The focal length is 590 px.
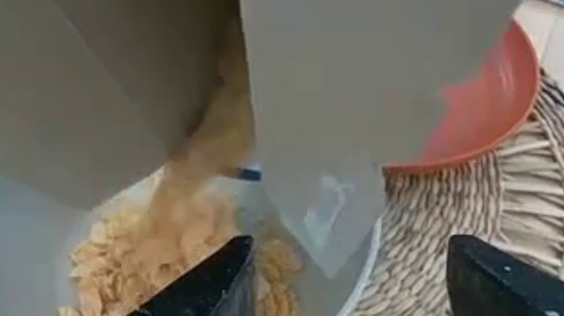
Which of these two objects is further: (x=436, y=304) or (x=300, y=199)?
(x=436, y=304)

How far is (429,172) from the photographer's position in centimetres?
31.8

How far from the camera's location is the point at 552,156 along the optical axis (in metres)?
0.345

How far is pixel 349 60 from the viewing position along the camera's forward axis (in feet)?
0.334

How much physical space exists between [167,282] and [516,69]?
251 mm

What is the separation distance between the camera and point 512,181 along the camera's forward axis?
33.3 centimetres

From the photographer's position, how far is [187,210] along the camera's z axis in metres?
0.271

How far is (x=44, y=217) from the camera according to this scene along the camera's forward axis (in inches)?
10.97

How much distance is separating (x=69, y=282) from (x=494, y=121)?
0.807ft

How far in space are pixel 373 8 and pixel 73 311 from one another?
21.7cm

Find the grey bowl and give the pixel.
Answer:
[6, 280]

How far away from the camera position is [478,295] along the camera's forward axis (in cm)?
8.9

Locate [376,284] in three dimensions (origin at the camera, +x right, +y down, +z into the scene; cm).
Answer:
(4.7, 6.3, 28.9)

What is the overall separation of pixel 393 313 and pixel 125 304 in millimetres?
124

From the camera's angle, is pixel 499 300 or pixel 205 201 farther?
pixel 205 201

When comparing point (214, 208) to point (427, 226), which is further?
point (427, 226)

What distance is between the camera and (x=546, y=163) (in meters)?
0.341

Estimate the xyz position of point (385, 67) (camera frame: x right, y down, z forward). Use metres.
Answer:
(0.018, -0.015, 0.099)
